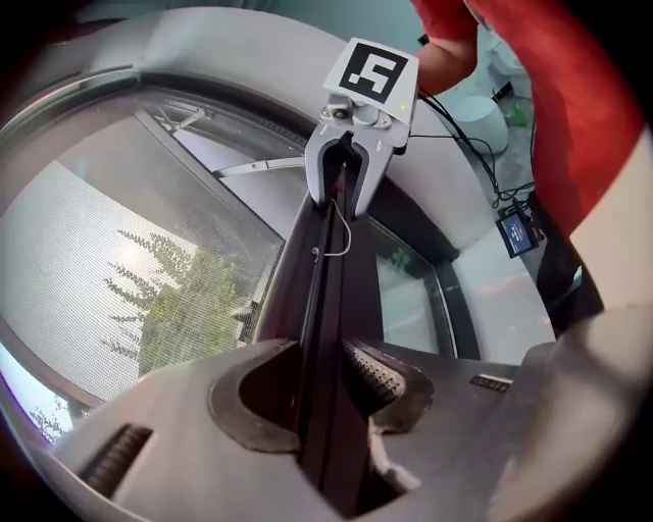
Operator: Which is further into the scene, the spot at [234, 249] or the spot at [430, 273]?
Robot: spot at [430, 273]
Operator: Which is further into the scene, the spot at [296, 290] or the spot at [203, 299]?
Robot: spot at [203, 299]
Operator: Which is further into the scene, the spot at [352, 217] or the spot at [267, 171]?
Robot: spot at [267, 171]
